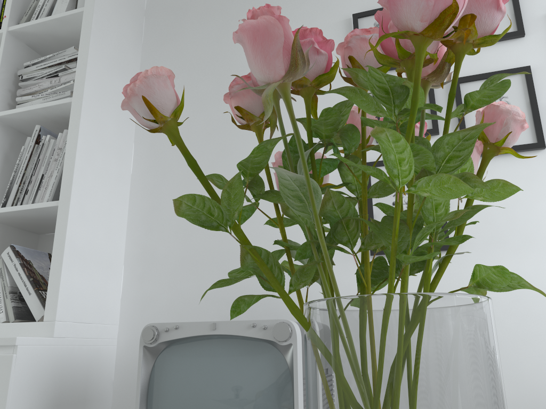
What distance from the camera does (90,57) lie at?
1678mm

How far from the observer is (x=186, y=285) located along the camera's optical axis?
5.37 feet

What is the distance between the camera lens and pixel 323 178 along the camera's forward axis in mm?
615

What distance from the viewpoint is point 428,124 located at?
1.52 meters

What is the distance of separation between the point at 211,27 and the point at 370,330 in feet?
5.91

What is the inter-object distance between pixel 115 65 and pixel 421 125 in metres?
1.62

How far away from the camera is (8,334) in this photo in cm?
144

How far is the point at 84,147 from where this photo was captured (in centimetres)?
160

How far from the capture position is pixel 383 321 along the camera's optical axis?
13.7 inches

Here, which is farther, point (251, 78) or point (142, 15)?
point (142, 15)

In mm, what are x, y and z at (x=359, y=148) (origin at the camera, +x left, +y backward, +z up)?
(-105, -577, 69)

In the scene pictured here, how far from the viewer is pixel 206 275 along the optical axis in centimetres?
162

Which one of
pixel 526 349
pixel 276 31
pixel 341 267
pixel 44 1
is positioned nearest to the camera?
pixel 276 31

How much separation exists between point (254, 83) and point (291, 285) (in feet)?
0.67

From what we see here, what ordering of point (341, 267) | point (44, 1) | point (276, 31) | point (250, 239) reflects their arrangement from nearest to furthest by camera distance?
point (276, 31) → point (341, 267) → point (250, 239) → point (44, 1)

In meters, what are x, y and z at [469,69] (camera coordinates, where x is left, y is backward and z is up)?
(-0.64, -1.53, 0.44)

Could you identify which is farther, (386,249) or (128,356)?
(128,356)

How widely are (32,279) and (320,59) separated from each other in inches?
53.6

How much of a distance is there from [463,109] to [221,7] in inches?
67.6

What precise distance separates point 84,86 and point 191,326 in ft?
3.16

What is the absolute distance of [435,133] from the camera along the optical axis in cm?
150

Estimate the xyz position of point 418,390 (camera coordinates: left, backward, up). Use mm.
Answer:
(-102, -330, -130)

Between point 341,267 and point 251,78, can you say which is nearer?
point 251,78
